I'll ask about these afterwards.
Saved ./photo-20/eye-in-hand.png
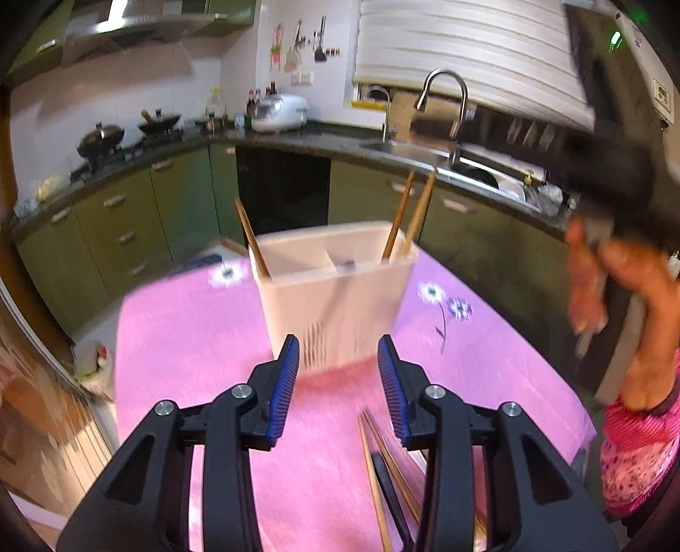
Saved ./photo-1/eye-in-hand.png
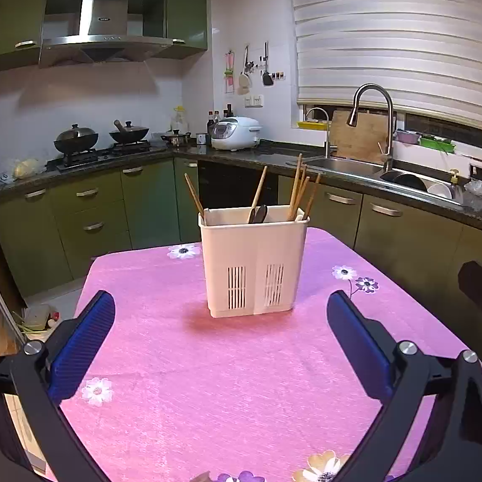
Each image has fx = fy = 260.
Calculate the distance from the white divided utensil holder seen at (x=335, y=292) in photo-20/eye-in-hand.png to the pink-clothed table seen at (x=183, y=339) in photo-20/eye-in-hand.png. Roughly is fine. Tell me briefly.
Around 246mm, point to point.

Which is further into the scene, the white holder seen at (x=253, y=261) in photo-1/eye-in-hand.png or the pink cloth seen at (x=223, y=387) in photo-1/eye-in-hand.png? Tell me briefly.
The white holder is farther.

